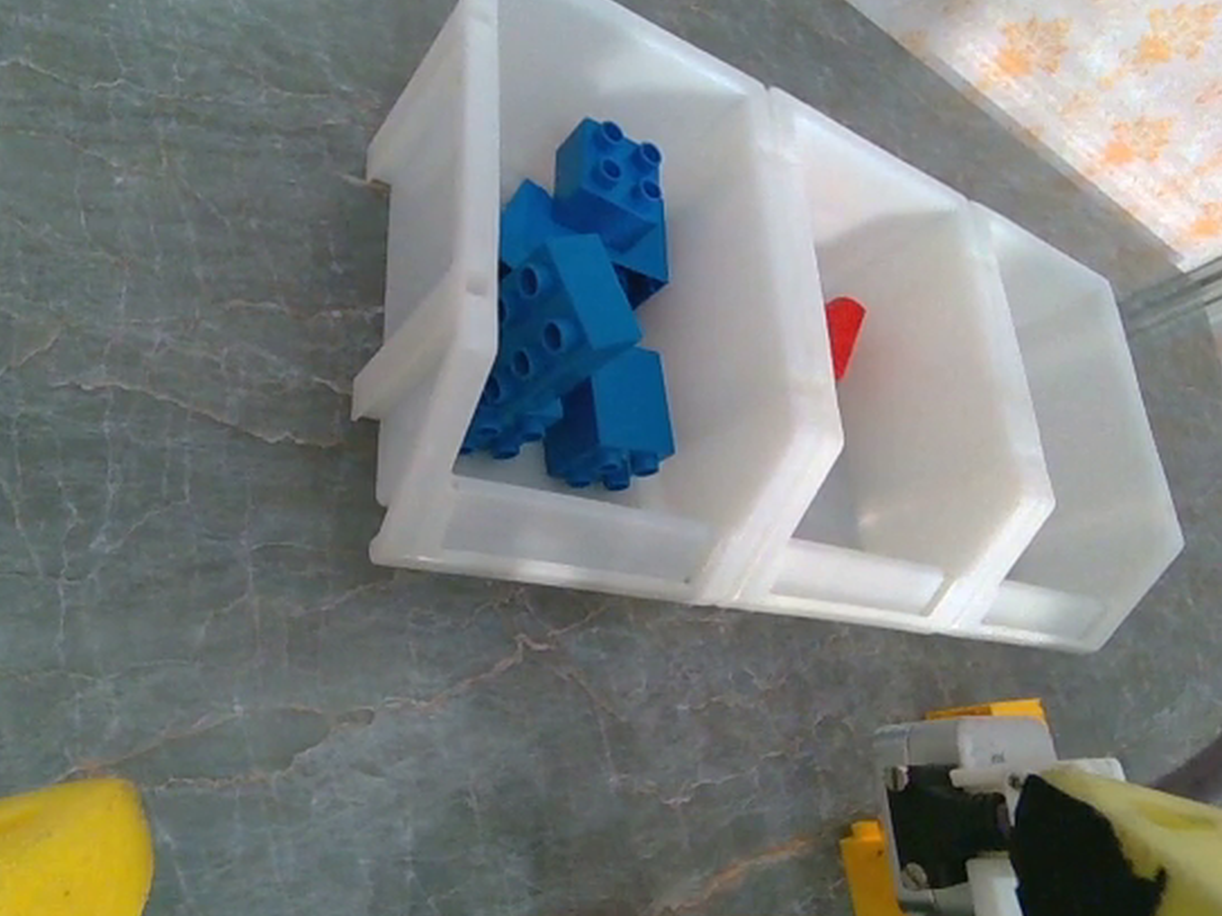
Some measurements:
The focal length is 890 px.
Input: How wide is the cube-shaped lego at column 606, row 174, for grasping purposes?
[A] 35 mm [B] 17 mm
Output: A
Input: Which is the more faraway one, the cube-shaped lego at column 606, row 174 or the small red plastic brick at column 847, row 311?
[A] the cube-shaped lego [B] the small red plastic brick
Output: B
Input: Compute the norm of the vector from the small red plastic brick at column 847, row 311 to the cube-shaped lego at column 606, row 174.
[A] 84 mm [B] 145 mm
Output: B
